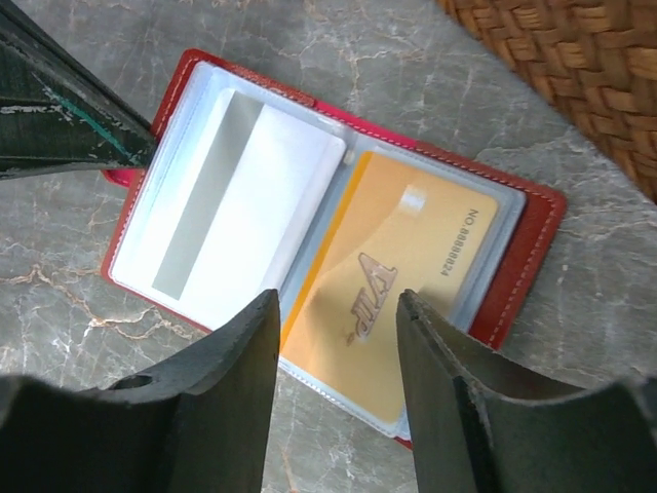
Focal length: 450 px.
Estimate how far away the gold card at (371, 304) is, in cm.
16.3
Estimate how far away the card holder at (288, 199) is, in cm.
17.2
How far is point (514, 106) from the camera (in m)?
0.160
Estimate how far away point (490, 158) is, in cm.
16.2
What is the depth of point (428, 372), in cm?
8.0
